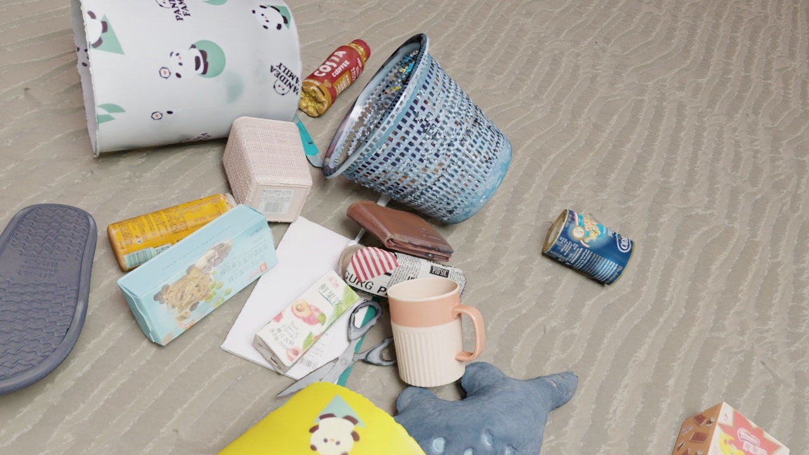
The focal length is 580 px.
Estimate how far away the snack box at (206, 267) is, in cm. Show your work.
Edges: (133, 316), (271, 231)
Physical size: about 18.6 cm
Size in the image = sqrt((271 - 133)^2 + (316 - 231)^2) = 162 px
Depth = focal length * physical size / size in the image = 580 * 18.6 / 162 = 66.6 cm
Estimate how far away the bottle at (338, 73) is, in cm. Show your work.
Edges: (365, 41), (300, 110)
Physical size: about 15.4 cm
Size in the image = sqrt((365 - 300)^2 + (110 - 41)^2) = 95 px
Depth = focal length * physical size / size in the image = 580 * 15.4 / 95 = 94.0 cm
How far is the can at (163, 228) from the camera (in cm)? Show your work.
Edges: (110, 245), (236, 204)
Physical size: about 16.0 cm
Size in the image = sqrt((236 - 110)^2 + (245 - 204)^2) = 133 px
Depth = focal length * physical size / size in the image = 580 * 16.0 / 133 = 69.8 cm
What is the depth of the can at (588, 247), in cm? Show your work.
Edges: (550, 228), (626, 266)
Physical size: about 12.7 cm
Size in the image = sqrt((626 - 550)^2 + (266 - 228)^2) = 85 px
Depth = focal length * physical size / size in the image = 580 * 12.7 / 85 = 86.7 cm
